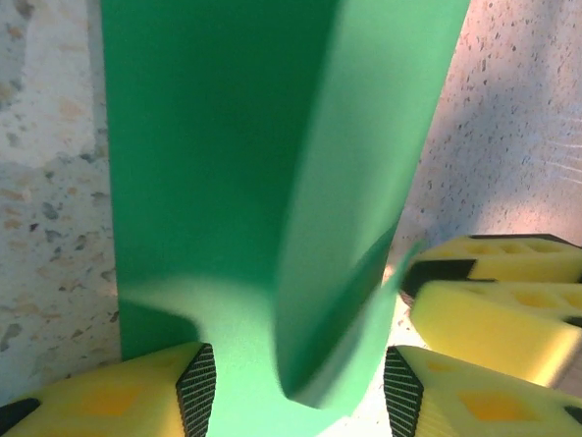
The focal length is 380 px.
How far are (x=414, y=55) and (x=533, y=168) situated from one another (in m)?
0.173

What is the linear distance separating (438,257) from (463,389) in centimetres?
6.7

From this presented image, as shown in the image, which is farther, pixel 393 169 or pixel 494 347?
pixel 393 169

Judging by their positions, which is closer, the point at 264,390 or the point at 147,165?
the point at 147,165

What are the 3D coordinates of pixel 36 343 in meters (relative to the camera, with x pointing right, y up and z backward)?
(-0.045, -0.022, -0.067)

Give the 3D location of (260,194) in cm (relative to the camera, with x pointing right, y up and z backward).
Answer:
(-0.7, 0.6, -9.0)

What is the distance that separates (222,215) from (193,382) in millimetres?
36

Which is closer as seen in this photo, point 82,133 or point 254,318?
point 82,133

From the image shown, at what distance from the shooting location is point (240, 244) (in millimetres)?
91

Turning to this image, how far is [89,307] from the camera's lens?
7.2cm

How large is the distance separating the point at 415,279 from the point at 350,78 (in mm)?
70

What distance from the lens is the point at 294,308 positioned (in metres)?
0.114

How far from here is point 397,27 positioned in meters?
0.104

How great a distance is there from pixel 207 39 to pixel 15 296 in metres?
0.055

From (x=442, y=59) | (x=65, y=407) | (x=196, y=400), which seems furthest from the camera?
(x=442, y=59)

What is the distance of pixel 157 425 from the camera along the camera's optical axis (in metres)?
0.061

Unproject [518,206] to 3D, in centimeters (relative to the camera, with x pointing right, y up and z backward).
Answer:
(14.8, 0.8, -24.5)

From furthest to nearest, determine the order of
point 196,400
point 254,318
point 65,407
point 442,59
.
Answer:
point 442,59
point 254,318
point 196,400
point 65,407

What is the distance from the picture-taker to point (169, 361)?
0.254 feet

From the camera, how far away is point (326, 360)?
13.8cm

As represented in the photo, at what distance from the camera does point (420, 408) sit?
70 millimetres

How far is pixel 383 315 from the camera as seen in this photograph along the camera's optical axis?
157mm
